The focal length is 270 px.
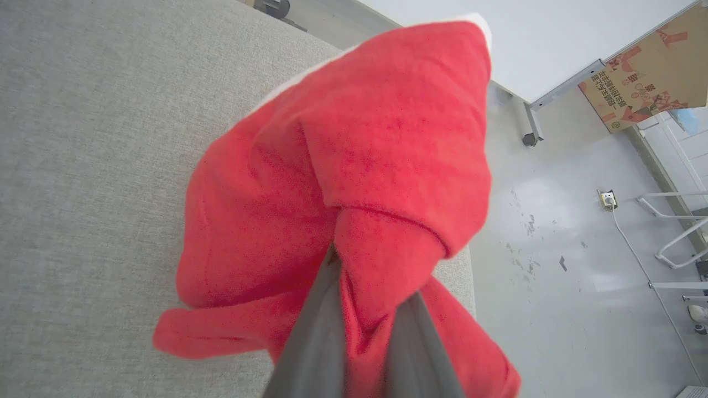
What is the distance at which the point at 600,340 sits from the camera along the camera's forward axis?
95.1 cm

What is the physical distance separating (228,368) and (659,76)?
2.661 meters

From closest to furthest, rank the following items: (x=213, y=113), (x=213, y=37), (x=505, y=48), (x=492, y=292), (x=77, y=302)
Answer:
(x=77, y=302), (x=213, y=113), (x=213, y=37), (x=492, y=292), (x=505, y=48)

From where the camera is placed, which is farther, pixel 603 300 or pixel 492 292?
pixel 603 300

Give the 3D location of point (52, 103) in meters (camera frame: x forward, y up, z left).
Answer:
(0.150, 0.055, 0.176)

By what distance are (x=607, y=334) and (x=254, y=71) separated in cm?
141.6

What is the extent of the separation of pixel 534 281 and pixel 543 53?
0.801 m

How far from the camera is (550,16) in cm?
82.8

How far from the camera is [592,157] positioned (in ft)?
5.043

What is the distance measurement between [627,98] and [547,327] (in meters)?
1.933

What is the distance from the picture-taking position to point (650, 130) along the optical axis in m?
2.120

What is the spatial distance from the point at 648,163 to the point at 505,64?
1.922m

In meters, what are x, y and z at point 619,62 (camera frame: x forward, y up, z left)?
(1.687, 0.869, -1.709)

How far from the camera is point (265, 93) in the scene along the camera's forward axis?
0.229 meters

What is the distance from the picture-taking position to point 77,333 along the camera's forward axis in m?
0.125

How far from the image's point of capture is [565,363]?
2.708 feet

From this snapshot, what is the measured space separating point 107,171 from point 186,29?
136 millimetres

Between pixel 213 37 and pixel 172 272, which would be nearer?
pixel 172 272

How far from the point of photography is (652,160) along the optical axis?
201.5 centimetres

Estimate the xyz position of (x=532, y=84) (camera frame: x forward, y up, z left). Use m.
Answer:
(1.077, 0.449, -0.711)

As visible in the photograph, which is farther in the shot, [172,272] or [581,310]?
[581,310]

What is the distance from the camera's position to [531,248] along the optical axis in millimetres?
971

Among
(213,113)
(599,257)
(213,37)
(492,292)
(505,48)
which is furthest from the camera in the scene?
(599,257)
